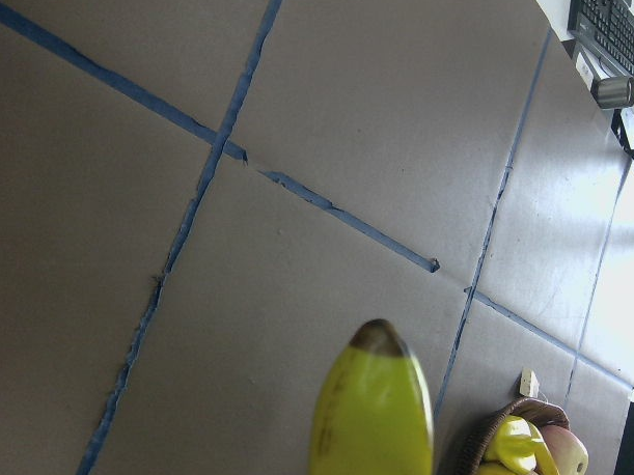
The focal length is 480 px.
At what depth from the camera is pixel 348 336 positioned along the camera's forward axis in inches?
18.44

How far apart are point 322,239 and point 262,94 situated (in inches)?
5.32

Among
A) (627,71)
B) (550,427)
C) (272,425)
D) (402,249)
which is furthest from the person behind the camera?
(627,71)

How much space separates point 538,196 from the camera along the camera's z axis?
703mm

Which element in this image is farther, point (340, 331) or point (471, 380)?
point (471, 380)

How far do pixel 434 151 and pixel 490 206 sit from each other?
13.9 cm

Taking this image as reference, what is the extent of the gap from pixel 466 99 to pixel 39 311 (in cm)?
48.1

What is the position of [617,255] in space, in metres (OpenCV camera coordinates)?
(0.596, 0.036, 0.957)

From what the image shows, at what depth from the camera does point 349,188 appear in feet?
1.476

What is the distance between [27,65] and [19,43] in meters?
0.012

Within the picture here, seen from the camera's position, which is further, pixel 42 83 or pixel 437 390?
pixel 437 390

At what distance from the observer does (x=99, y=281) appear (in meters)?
0.310

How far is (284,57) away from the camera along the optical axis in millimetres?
388

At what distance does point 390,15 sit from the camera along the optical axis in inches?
18.25

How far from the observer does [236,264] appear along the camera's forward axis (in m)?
0.377

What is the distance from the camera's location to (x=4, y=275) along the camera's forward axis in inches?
10.85

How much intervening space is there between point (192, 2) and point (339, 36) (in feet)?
0.459

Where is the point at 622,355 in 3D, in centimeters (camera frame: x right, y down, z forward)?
(65.6, 25.3, 103.6)

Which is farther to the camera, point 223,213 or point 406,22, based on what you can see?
point 406,22

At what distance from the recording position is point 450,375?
0.596 meters

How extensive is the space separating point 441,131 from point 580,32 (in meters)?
0.622

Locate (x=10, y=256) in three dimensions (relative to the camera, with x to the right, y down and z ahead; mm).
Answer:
(-176, 11, 277)

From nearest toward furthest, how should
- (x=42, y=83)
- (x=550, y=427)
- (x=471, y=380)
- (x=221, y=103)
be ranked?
(x=42, y=83) < (x=221, y=103) < (x=471, y=380) < (x=550, y=427)
